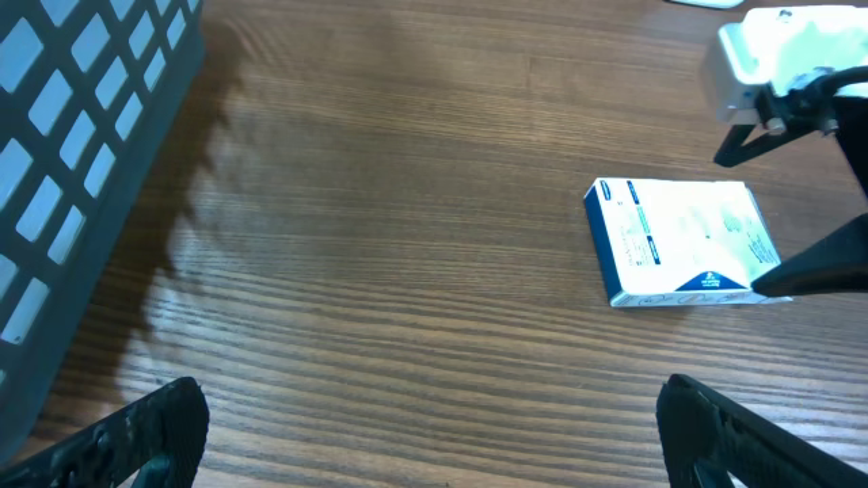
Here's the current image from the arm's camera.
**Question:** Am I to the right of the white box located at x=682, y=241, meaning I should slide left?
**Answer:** No.

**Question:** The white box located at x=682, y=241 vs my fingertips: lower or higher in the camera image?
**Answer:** In the camera image, the white box located at x=682, y=241 appears higher than the fingertips.

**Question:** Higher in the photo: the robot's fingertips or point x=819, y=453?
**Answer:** In the photo, the robot's fingertips appear higher than point x=819, y=453.

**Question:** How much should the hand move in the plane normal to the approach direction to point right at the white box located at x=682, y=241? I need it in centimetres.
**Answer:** Shift 14.9 centimetres to the right and 4.2 centimetres down.

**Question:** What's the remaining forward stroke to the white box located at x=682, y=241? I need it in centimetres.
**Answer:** 16.8 centimetres in the pointing direction.

